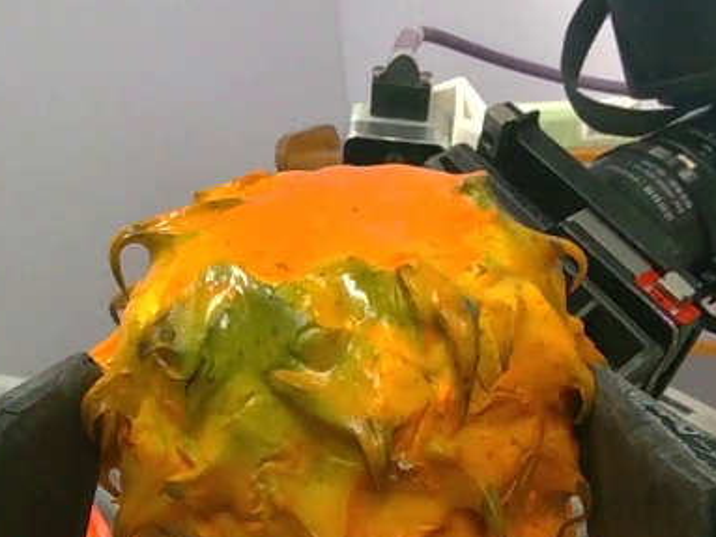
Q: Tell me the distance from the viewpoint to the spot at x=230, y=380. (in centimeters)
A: 12.1 centimeters
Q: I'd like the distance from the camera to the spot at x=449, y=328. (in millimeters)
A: 119 millimeters
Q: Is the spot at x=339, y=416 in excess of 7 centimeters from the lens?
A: yes
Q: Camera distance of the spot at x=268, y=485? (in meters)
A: 0.118 meters
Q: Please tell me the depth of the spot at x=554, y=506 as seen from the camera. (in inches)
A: 5.2 inches
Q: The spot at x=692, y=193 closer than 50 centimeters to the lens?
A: yes
